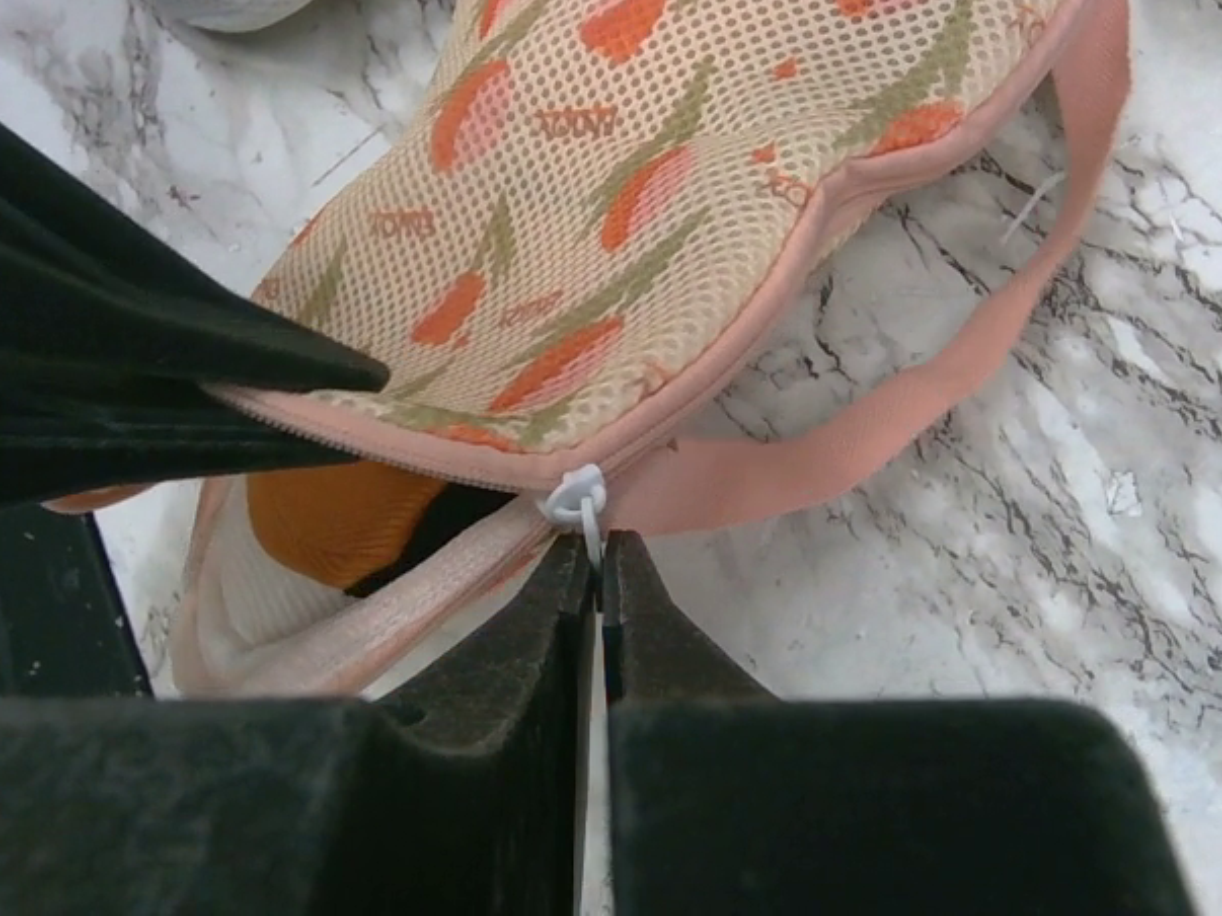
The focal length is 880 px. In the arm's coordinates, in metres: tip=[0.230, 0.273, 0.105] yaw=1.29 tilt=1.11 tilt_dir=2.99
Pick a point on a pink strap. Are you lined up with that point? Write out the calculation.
Pink strap: pixel (708, 485)
Spot straight below the gripper: (700, 575)
Gap right in the picture: about 0.009 m
Gap up in the picture: about 0.018 m
Picture right, in the arm's axes = (cos(yaw), sin(yaw)) = (cos(1.29), sin(1.29)) = (0.277, 0.961)
Picture up, in the arm's axes = (-sin(yaw), cos(yaw)) = (-0.961, 0.277)
Move = gap right * picture right + gap up * picture up = 0.009 * (0.277, 0.961) + 0.018 * (-0.961, 0.277) = (-0.015, 0.014) m
Target = tip + move = (0.230, 0.273) + (-0.015, 0.014) = (0.215, 0.287) m
Length of the move = sqrt((-0.015)^2 + 0.014^2) = 0.021 m
Lined up (within 0.02 m)? 0.021 >= 0.02, so no
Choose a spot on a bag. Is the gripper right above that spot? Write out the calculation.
Bag: pixel (696, 96)
Spot straight below the gripper: (700, 575)
Gap right in the picture: about 0.014 m
Gap up in the picture: about 0.098 m
Picture right, in the arm's axes = (cos(yaw), sin(yaw)) = (cos(1.29), sin(1.29)) = (0.277, 0.961)
Picture up, in the arm's axes = (-sin(yaw), cos(yaw)) = (-0.961, 0.277)
Move = gap right * picture right + gap up * picture up = 0.014 * (0.277, 0.961) + 0.098 * (-0.961, 0.277) = (-0.090, 0.041) m
Target = tip + move = (0.230, 0.273) + (-0.090, 0.041) = (0.140, 0.314) m
Length of the move = sqrt((-0.090)^2 + 0.041^2) = 0.099 m
Lined up (within 0.02 m)? 0.099 >= 0.02, so no
